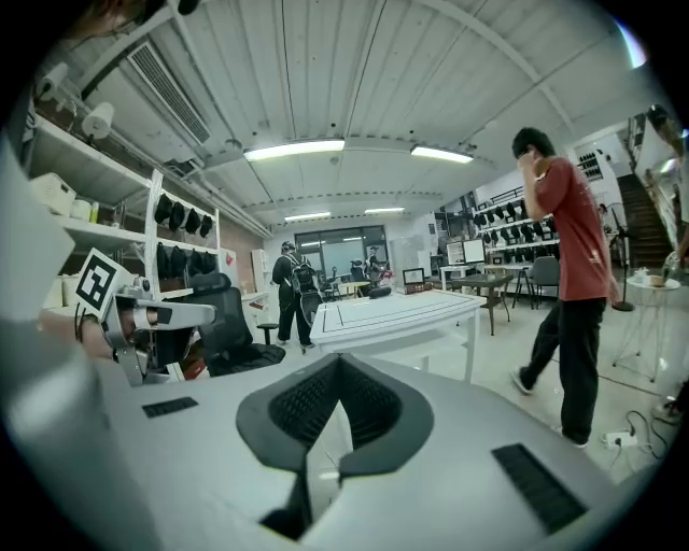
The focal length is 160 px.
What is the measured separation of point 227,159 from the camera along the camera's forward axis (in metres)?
1.694

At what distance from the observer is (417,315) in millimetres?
629

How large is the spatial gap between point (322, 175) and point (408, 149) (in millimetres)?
1688

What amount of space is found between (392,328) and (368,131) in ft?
8.503

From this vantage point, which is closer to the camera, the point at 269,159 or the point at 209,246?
the point at 209,246

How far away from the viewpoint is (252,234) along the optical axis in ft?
14.732

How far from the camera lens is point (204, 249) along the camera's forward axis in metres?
1.429

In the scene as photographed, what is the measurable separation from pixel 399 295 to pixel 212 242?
220.9 centimetres

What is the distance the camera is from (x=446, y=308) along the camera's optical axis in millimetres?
638

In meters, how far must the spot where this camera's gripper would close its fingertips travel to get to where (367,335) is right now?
0.506

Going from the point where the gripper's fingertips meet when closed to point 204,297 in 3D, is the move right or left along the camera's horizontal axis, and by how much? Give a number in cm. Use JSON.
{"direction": "left", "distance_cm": 121.2}

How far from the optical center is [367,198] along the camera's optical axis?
4.041m

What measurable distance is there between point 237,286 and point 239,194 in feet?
6.924

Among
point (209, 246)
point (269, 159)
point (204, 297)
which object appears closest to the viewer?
point (204, 297)

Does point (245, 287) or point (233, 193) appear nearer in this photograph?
point (233, 193)

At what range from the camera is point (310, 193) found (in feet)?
11.910

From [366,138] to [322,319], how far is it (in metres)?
2.588

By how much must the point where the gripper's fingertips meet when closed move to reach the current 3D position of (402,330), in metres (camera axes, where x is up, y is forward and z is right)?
(-0.170, 0.492, 0.234)

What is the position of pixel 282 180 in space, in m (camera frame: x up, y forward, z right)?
(1.848, 2.832, -1.209)

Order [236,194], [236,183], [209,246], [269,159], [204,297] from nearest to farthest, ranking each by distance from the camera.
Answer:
[204,297] → [209,246] → [269,159] → [236,183] → [236,194]

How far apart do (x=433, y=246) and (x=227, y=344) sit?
5.916m

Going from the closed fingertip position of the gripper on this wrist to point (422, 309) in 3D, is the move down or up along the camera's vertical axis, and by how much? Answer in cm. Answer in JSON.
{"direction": "down", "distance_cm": 11.0}

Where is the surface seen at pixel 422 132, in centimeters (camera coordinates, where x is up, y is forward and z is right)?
(214.9, 186.7, 119.3)

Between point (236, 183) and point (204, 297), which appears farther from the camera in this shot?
point (236, 183)

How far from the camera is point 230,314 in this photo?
1246mm

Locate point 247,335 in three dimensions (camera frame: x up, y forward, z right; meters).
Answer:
(-0.570, 1.331, -0.901)

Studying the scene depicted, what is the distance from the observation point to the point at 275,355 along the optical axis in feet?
3.641
